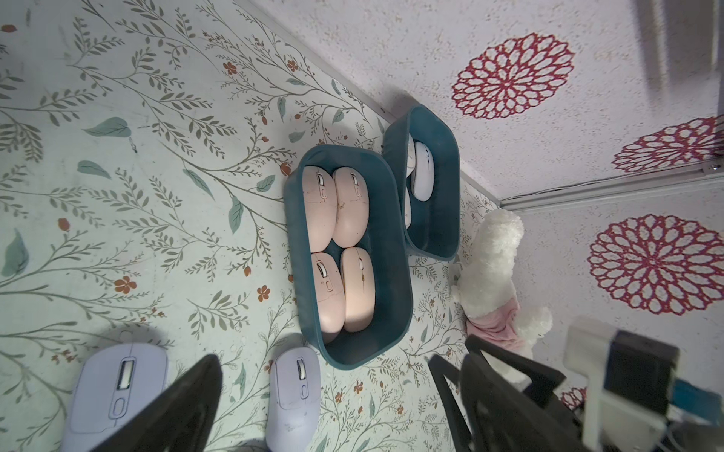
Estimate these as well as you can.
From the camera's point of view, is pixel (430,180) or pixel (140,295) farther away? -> Pixel (430,180) is the more distant one.
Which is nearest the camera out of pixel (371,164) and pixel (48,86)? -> Pixel (48,86) is closer.
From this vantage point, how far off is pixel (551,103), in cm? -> Depth: 45.7 cm.
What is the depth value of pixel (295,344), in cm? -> 31.4 cm, roughly.
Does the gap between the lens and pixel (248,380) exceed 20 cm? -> yes
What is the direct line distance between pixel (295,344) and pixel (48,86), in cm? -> The distance is about 32.4 cm.
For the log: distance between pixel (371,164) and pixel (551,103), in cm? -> About 37.0 cm, straight-line.
